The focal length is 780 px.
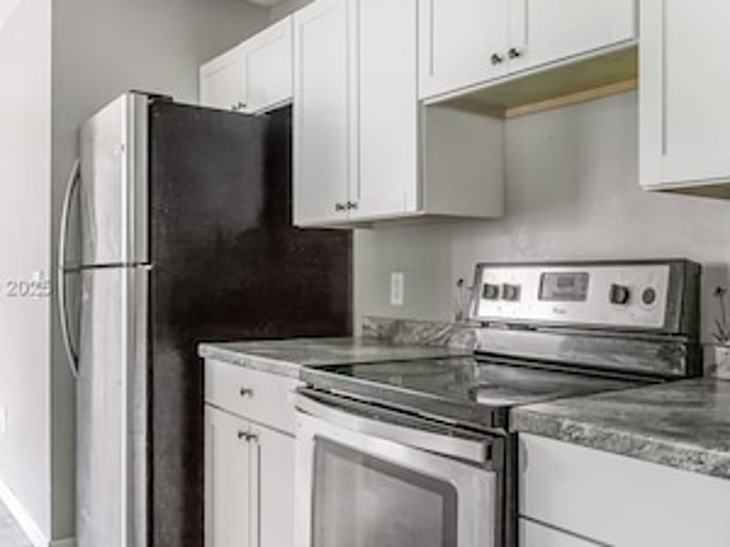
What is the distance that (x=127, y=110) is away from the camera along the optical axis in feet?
9.19

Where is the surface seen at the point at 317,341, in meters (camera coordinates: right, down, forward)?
(-0.16, 0.25, 2.88)

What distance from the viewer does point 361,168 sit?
8.24 ft

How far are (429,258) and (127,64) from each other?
1703 mm

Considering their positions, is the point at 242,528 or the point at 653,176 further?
the point at 242,528

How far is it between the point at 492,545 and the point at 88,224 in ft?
7.68

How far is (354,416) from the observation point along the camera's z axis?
1.74 m

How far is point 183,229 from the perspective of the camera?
282 centimetres

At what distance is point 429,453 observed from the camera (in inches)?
59.1

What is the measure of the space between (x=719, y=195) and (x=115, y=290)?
2.08 metres

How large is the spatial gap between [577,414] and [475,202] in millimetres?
1155

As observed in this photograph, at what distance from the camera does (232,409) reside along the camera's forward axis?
101 inches

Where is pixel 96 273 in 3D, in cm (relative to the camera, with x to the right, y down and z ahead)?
(-96, 0, 312)

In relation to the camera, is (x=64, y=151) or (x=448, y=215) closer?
(x=448, y=215)

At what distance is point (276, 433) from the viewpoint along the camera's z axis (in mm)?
2265

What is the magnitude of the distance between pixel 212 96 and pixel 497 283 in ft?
6.11

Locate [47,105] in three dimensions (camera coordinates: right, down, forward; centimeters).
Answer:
(-125, -68, 350)

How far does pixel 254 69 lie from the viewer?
10.5ft

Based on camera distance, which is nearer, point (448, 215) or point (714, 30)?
point (714, 30)

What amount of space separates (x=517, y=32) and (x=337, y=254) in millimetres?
1470

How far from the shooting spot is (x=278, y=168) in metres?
3.04

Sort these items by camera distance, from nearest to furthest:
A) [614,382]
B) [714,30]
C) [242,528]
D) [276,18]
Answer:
[714,30] → [614,382] → [242,528] → [276,18]

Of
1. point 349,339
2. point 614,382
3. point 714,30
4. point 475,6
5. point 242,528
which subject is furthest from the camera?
point 349,339
